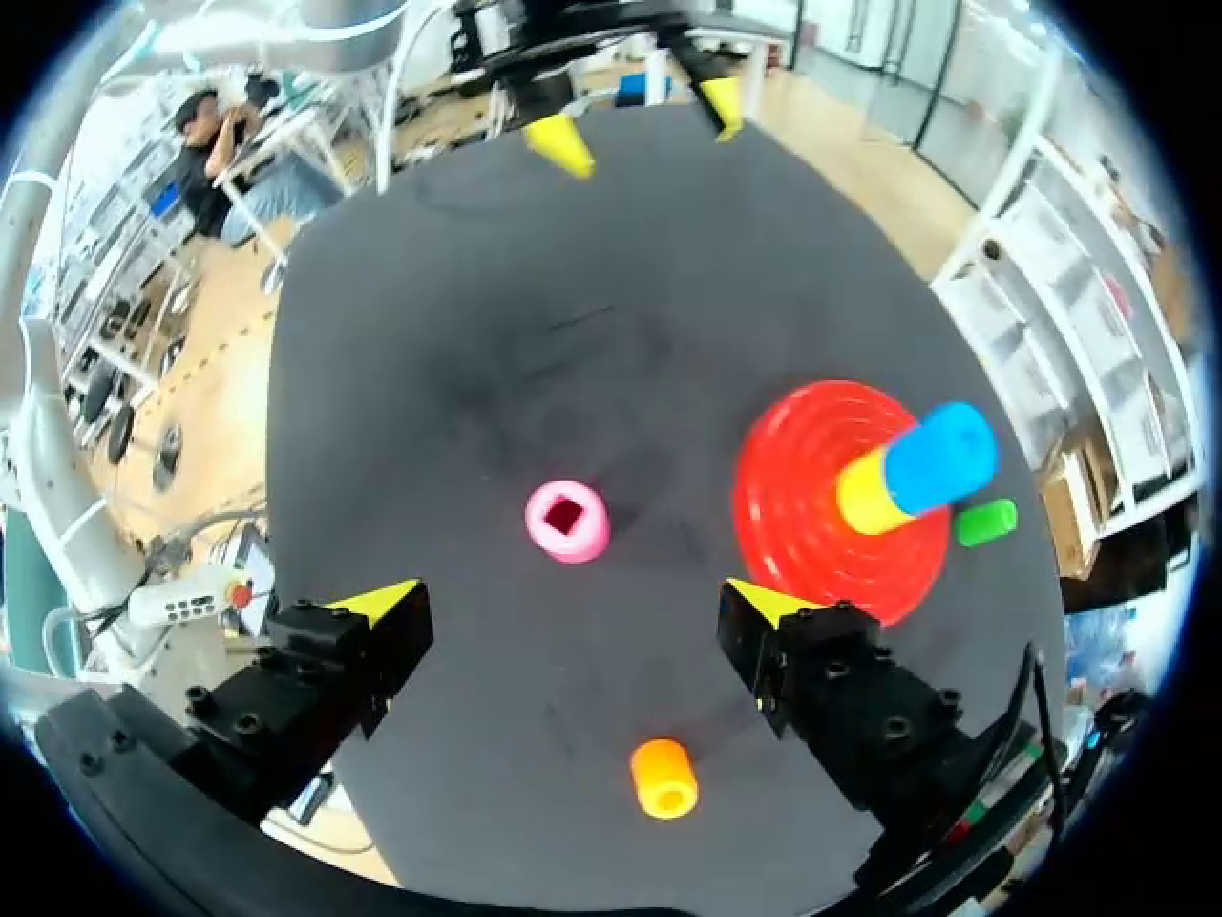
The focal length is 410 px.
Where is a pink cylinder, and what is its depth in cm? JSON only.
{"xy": [566, 514], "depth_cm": 19.7}
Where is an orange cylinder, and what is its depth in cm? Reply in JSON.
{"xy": [663, 778], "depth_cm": 14.6}
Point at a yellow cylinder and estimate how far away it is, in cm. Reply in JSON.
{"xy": [863, 497], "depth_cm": 18.9}
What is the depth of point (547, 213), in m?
0.33
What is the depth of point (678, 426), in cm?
25.3
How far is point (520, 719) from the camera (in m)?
0.20
